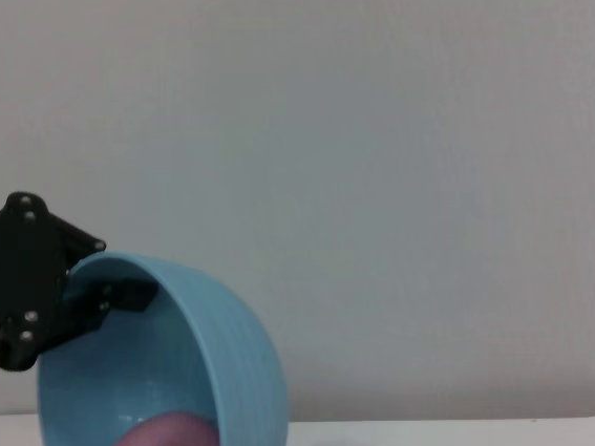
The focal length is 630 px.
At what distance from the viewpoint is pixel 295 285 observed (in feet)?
1.637

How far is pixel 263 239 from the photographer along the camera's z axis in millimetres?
491

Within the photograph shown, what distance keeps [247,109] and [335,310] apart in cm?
16.9

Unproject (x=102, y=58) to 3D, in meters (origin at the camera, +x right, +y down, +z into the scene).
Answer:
(-0.143, -0.121, 0.470)

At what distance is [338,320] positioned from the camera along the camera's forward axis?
50.0 cm

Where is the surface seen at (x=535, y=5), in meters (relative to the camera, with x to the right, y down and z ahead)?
(0.137, -0.125, 0.373)

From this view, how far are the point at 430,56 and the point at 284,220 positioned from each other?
15.8 cm

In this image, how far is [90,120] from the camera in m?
0.498

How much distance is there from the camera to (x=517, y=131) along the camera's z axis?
407mm

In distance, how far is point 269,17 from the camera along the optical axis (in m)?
0.423

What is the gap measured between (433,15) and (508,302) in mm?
205

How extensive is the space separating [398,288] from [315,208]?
3.40 inches

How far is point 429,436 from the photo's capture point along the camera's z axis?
1.450 feet

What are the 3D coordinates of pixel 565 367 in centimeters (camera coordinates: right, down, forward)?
(19.1, 10.4, 45.7)

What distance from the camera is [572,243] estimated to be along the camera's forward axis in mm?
423

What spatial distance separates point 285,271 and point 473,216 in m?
0.148

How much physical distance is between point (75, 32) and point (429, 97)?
25.9 cm

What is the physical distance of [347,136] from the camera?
0.443 m
